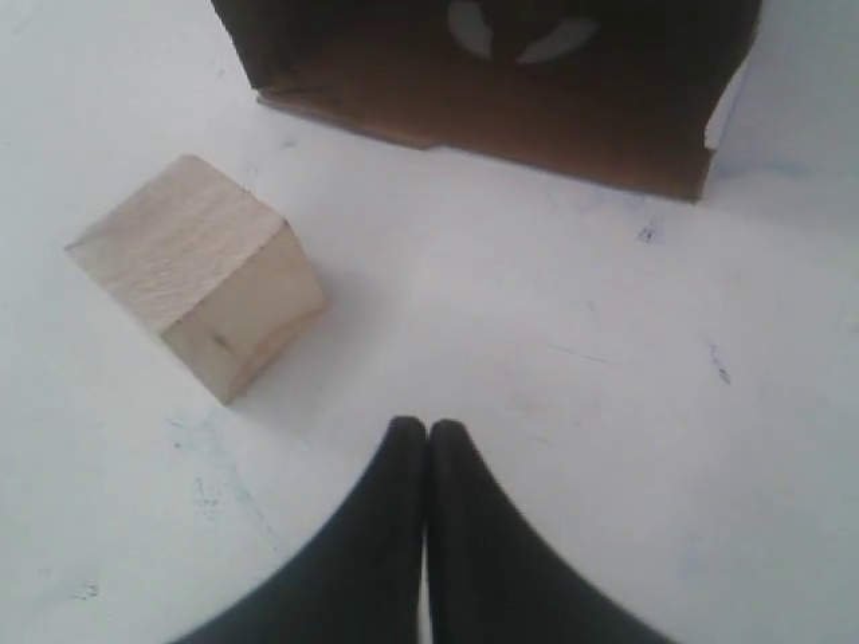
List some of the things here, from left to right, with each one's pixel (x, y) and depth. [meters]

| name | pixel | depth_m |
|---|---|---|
| wooden block | [207, 267] | 0.238 |
| brown cardboard box | [644, 105] | 0.337 |

